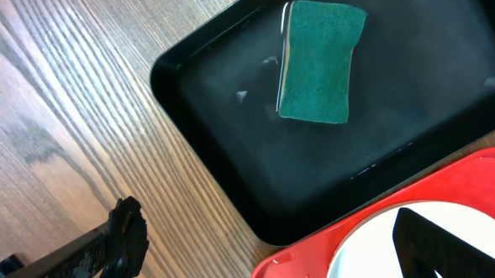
- the black tray at [443, 84] sideways distance from gripper (centimeters; positive means left): -15
- gripper aim correction toward the sponge at [325, 24] (centimeters; count left and down as positive): -4, -5
- jaw tips to the sponge at [325, 24] forward along the tool axis (centimeters): 15
